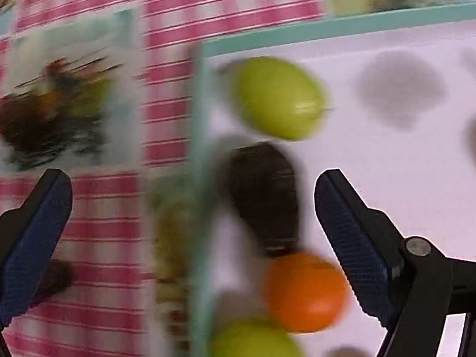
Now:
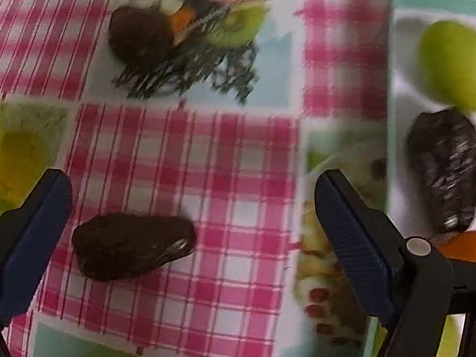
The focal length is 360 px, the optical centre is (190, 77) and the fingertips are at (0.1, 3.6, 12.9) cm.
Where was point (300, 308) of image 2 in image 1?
[162, 328]
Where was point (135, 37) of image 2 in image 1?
[13, 122]
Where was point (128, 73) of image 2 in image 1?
[17, 150]
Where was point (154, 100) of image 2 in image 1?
[36, 169]
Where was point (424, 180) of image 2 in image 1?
[242, 213]
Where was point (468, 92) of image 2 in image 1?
[278, 123]
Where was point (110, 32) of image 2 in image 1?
out of view
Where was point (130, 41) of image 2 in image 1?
[9, 126]
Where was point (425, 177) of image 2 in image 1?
[241, 211]
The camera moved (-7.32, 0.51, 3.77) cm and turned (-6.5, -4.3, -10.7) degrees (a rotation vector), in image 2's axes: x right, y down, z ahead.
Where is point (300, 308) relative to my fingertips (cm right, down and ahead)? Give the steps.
Same point in image 1: (162, 328)
Lens distortion: too large to triangulate
Estimated depth ≈ 13.0 cm
Right of the camera ≈ 4.9 cm
Down from the camera ≈ 10.2 cm
Offset = (right, down, depth) − fingertips = (4.9, 10.2, 13.0) − (0.1, 3.6, 12.9) = (4.8, 6.6, 0.1) cm
Is that point where the fingertips would close? no
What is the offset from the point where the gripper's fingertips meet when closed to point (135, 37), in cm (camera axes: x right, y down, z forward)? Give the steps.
Same point in image 1: (13, 122)
Lens distortion: too large to triangulate
Estimated depth ≈ 18.1 cm
Right of the camera = (x − centre x) × depth / focal length = (135 − 190) × 18.1 / 360 = -2.8 cm
Down from the camera = (y − centre y) × depth / focal length = (37 − 77) × 18.1 / 360 = -2.0 cm
Offset = (right, down, depth) − fingertips = (-2.8, -2.0, 18.1) − (0.1, 3.6, 12.9) = (-2.9, -5.6, 5.2) cm
Is that point where the fingertips would close? no
